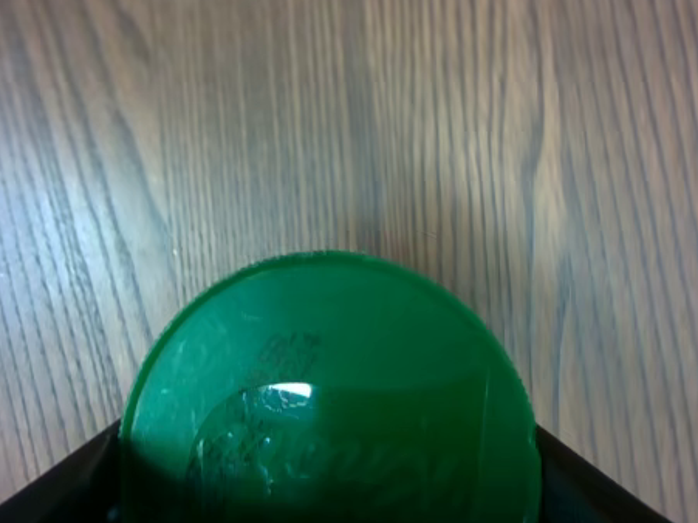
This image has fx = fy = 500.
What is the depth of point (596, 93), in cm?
19.5
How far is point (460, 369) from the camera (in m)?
0.074
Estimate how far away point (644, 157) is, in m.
0.194
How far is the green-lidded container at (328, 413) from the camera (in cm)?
7.6
